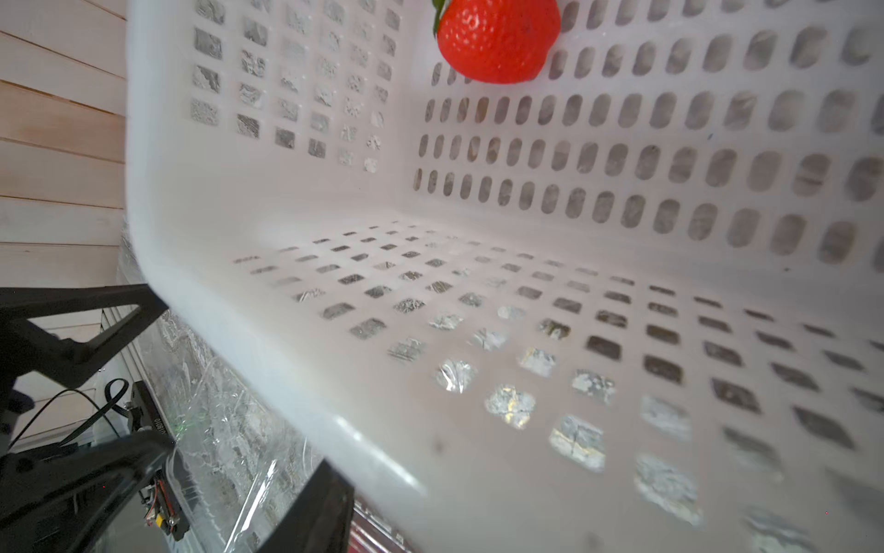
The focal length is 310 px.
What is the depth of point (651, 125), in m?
0.111
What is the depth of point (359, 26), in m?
0.143
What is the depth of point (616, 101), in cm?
11.6
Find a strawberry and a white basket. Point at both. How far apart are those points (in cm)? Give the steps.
Strawberry: at (495, 37), depth ≈ 11.0 cm
White basket: at (735, 244), depth ≈ 10.0 cm
Offset in the image plane ≈ 10.3 cm
Depth offset = 11.0 − 10.0 = 1.0 cm
Distance = √(offset in the image plane² + depth offset²) = √(10.3² + 1.0²) = 10.3 cm
